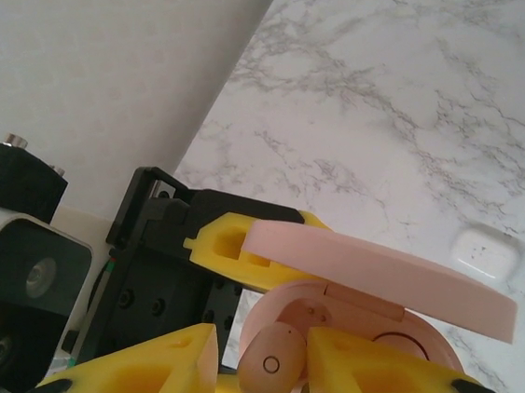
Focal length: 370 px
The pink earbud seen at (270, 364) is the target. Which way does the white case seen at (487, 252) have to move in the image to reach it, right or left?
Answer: Left
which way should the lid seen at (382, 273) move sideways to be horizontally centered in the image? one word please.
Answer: Left
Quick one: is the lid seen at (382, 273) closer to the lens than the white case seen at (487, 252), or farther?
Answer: Closer
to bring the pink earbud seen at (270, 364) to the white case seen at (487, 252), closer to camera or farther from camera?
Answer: Farther
